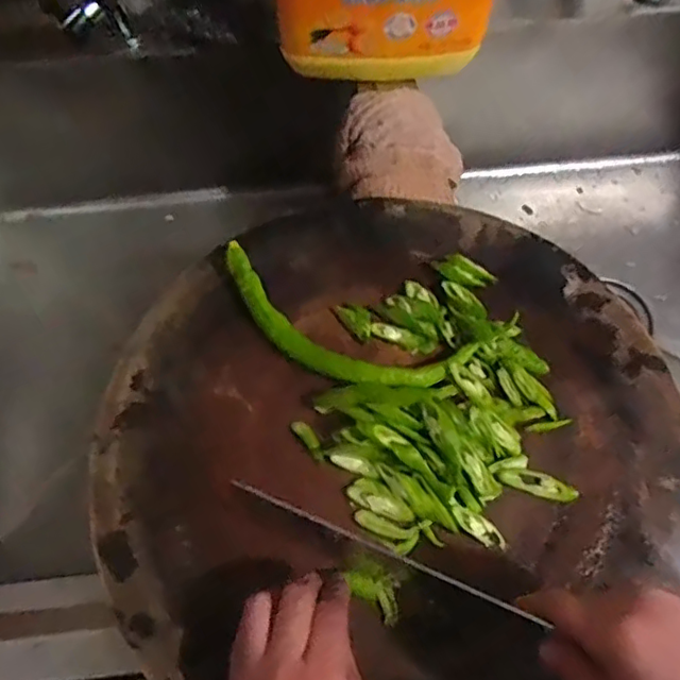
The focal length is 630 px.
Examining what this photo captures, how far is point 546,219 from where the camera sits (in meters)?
0.875

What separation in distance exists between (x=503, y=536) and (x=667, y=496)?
120 millimetres

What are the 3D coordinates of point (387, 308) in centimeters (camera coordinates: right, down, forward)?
(3.7, -2.4, 49.0)

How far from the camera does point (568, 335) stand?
48.9 cm

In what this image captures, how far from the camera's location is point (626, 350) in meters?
0.481

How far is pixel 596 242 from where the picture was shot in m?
0.860

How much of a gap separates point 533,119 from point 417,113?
0.403m

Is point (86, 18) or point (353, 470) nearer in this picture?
point (353, 470)

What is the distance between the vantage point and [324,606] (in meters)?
0.365

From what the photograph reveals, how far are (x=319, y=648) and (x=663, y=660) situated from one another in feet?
0.553

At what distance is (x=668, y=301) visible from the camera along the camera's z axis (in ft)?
2.704

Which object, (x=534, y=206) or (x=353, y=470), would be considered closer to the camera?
(x=353, y=470)

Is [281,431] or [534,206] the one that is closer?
[281,431]

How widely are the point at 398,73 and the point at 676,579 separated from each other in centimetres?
48.4

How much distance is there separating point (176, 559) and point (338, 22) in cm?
46.2

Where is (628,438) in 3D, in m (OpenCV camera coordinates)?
(0.209, 0.071, 0.458)

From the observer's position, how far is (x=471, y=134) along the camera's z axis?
3.215 ft

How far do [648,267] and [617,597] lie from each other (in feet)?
1.813

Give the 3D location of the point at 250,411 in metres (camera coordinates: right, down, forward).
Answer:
(-0.066, 0.053, 0.463)

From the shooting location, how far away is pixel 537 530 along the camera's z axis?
433mm

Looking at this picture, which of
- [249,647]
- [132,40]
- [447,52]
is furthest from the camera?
[132,40]

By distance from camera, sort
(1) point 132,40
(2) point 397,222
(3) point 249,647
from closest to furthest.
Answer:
1. (3) point 249,647
2. (2) point 397,222
3. (1) point 132,40

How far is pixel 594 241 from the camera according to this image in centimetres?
86.1
